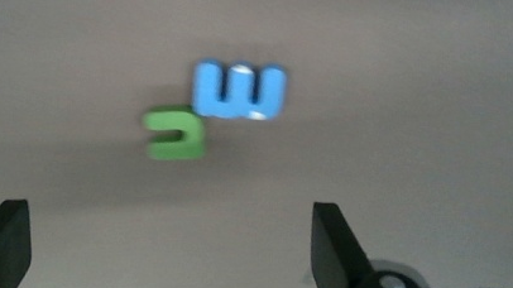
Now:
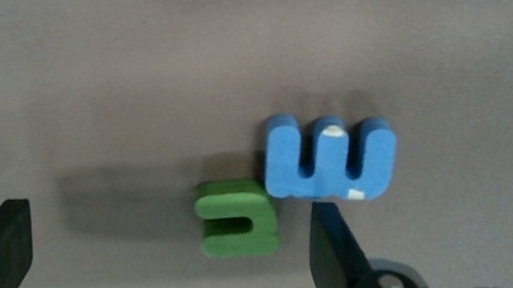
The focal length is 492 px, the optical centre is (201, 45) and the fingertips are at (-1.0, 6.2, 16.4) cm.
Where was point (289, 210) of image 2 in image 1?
[210, 125]
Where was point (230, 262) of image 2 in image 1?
[170, 164]
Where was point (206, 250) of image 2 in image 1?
[151, 154]
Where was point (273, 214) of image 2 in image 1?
[200, 128]
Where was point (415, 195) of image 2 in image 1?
[297, 118]
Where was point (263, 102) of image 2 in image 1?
[194, 49]
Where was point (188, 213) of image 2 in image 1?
[139, 128]
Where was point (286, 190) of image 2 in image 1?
[209, 110]
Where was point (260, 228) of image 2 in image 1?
[191, 138]
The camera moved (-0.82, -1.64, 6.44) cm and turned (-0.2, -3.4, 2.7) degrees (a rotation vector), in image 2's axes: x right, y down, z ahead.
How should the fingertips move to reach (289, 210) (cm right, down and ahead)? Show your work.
Same point in image 1: (210, 125)
Lens distortion: small
Corrected for the turn = (210, 125) rotated by (0.2, 3.4, -2.7) degrees = (243, 122)
Disparity in y = 122 - 210 = -88 px
Pixels from centre = 122 - 45 = 77 px
Depth = (focal length · move down - pixels from centre · move ahead) / disparity = (492 · (-1.64) - 77 · 6.44) / (-88) = (-806.88 - 495.88) / (-88) = -1302.76 / (-88) = 14.8 cm
Right of the camera = (x - centre x) · depth / focal length = (289 - 201) · 14.8 / 492 = 2.6 cm
Down from the camera = (y - centre y) · depth / focal length = (210 - 45) · 14.8 / 492 = 5.0 cm
Offset = (right, down, depth) - fingertips = (2.6, 5.0, 14.8) - (-1.0, 6.2, 16.4) = (3.6, -1.2, -1.6) cm
Would the fingertips close on that exact spot? maybe
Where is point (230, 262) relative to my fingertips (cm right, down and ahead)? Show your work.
Same point in image 1: (170, 164)
Lens distortion: small
Corrected for the turn = (170, 164) rotated by (0.2, 3.4, -2.7) degrees = (205, 163)
Disparity in y = 163 - 262 = -99 px
Pixels from centre = 163 - 45 = 118 px
Depth = (focal length · move down - pixels from centre · move ahead) / disparity = (492 · (-1.64) - 118 · 6.44) / (-99) = (-806.88 - 759.92) / (-99) = -1566.8 / (-99) = 15.8 cm
Right of the camera = (x - centre x) · depth / focal length = (230 - 201) · 15.8 / 492 = 0.9 cm
Down from the camera = (y - centre y) · depth / focal length = (262 - 45) · 15.8 / 492 = 7.0 cm
Offset = (right, down, depth) - fingertips = (0.9, 7.0, 15.8) - (-1.0, 6.2, 16.4) = (1.9, 0.8, -0.6) cm
Would the fingertips close on that exact spot? yes
